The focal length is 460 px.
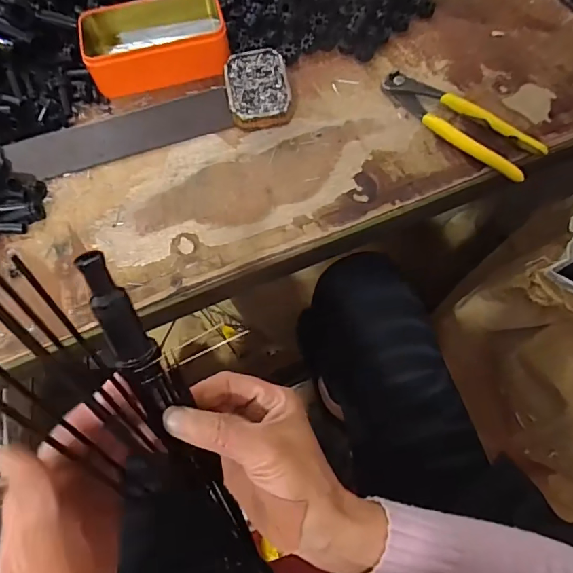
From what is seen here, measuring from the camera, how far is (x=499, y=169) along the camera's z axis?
423 millimetres

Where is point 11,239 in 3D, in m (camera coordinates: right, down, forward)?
(-0.252, -0.043, 0.424)

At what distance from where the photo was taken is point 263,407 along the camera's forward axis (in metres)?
0.294

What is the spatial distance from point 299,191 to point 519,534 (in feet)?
1.067

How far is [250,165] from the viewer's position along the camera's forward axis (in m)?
0.448

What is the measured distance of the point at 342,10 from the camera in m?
0.491

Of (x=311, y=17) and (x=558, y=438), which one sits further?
(x=558, y=438)

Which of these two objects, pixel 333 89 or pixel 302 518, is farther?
pixel 333 89

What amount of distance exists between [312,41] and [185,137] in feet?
0.558

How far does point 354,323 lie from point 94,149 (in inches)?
11.99

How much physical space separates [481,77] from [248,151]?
24.9 centimetres

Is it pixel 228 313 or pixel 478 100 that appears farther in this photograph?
pixel 228 313

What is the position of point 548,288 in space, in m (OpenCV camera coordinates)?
(0.247, 0.002, 0.438)

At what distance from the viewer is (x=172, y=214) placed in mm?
430

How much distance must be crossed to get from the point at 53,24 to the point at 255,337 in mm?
687

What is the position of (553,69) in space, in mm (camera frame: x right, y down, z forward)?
(269, -218, 466)

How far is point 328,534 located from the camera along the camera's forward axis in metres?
0.269

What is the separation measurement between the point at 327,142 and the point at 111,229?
0.222 metres

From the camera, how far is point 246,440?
0.872 ft

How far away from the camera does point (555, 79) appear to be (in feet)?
1.513

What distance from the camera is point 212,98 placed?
17.83 inches

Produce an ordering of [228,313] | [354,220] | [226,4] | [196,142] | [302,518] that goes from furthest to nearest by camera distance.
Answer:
[228,313]
[226,4]
[196,142]
[354,220]
[302,518]

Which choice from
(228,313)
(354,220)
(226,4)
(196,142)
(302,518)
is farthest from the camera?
(228,313)
